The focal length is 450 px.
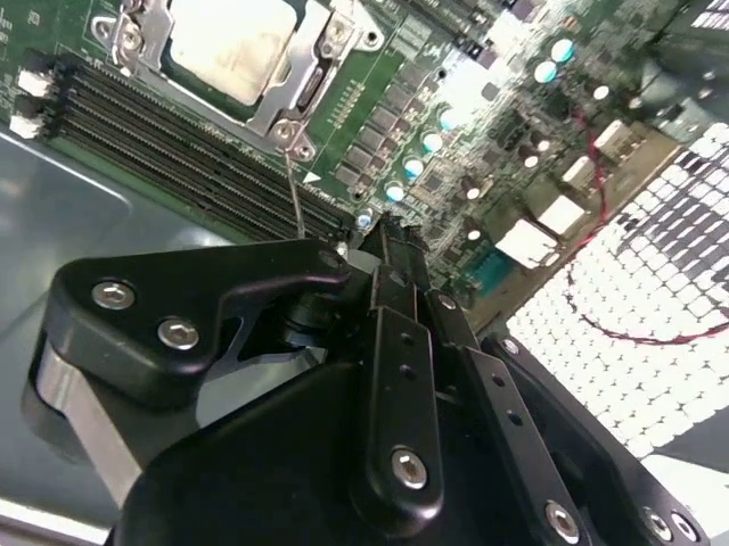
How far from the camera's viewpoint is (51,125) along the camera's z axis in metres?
0.193

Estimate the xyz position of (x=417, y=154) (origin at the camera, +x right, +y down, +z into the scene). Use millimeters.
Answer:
(25, -53, 206)

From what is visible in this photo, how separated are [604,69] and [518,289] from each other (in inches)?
3.92

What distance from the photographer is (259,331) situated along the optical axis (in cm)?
10.5

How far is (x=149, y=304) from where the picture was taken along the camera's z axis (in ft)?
0.237

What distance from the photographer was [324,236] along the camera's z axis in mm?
228

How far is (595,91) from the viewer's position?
0.604 ft

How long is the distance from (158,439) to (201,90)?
16.7 centimetres

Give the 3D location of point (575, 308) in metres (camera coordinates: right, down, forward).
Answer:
(0.084, 0.015, 0.176)

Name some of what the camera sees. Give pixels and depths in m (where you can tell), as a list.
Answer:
- thin lever wire [297, 205]
- cpu cover [286, 108]: 0.192 m

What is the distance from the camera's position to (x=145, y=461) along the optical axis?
0.061m

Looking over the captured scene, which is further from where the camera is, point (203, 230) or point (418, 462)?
point (203, 230)

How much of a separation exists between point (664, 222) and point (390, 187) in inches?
4.29

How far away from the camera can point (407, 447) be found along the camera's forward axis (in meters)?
0.066

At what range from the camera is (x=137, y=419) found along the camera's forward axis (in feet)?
0.215

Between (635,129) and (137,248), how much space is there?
0.220m

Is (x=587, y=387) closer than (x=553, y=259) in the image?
Yes

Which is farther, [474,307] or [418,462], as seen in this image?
[474,307]
